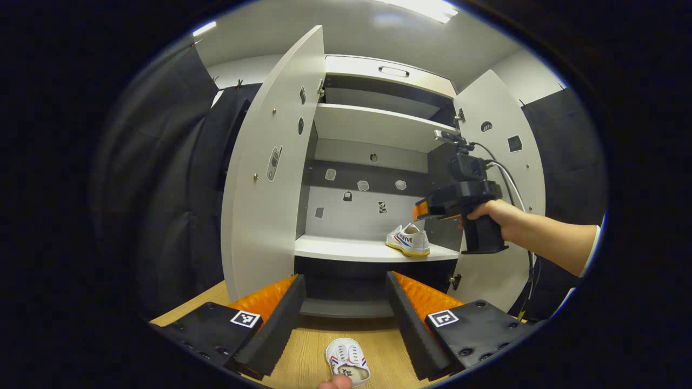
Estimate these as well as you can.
Depth estimate for the surface at (x=365, y=226), please. Reply in plain English. Approximately 0.668 m.
Depth estimate for the surface at (x=315, y=222), please. Reply in plain English. Approximately 0.662 m.
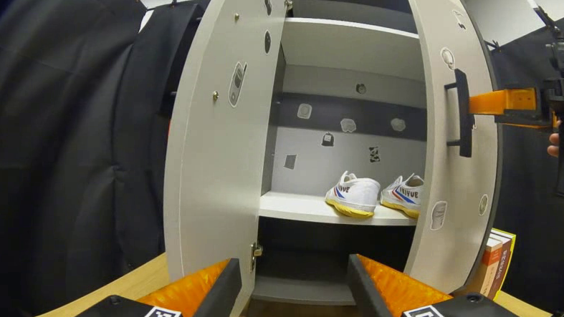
Depth estimate for the grey shelf @ (x=294, y=208), please. Reply in plain English. Approximately 0.424 m.
Depth estimate for the tall grey shoe cabinet @ (x=352, y=45), please. Reply in plain English. Approximately 0.509 m.
